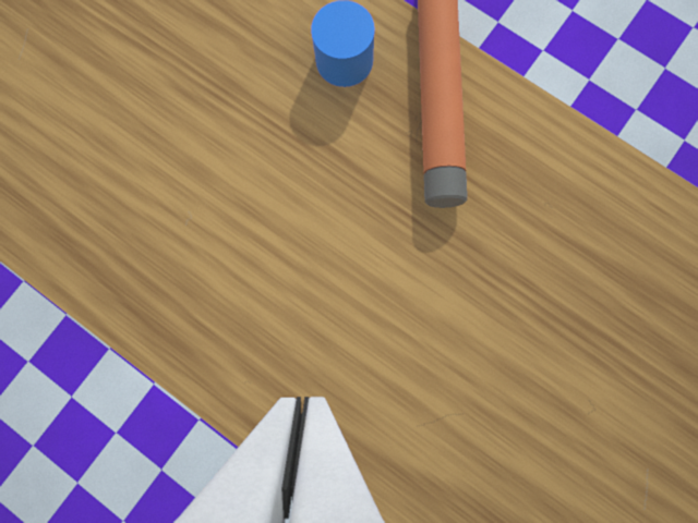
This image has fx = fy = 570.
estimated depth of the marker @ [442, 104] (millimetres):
235
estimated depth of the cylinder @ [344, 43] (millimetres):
233
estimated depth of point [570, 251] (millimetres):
241
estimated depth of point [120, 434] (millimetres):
233
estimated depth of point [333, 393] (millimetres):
234
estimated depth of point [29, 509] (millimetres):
229
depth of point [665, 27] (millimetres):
257
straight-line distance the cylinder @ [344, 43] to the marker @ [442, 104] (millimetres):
47
